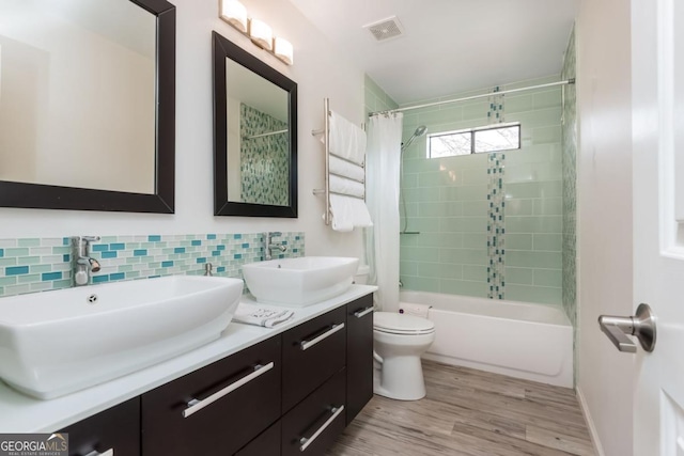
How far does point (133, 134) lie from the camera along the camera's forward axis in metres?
1.15

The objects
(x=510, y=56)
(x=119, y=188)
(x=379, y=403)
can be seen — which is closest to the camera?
(x=119, y=188)

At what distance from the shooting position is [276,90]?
180 cm

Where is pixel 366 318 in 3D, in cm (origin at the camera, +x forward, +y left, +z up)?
(175, -13, -49)

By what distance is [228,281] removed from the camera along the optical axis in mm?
1012

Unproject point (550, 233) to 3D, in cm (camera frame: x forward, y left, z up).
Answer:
(284, -184, -5)

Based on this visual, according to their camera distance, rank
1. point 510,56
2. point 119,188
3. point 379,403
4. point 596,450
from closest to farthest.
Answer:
point 119,188, point 596,450, point 379,403, point 510,56

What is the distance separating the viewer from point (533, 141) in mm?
2908

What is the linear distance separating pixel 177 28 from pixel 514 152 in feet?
9.30

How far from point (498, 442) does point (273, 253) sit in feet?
5.06

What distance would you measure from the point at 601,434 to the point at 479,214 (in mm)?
1969

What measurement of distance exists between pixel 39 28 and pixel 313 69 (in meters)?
1.46

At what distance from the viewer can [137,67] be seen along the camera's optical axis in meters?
1.16

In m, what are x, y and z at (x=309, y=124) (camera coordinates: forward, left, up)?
(2.08, 0.21, 0.67)

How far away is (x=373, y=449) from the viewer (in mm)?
1645

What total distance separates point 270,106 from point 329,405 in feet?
4.99

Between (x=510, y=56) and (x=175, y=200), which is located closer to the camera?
(x=175, y=200)

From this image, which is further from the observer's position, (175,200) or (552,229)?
(552,229)

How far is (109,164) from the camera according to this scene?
1.09 metres

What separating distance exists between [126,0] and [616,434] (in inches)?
97.3

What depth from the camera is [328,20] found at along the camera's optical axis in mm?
2094

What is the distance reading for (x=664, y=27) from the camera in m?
0.46

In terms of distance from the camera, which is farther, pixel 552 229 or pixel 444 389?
pixel 552 229
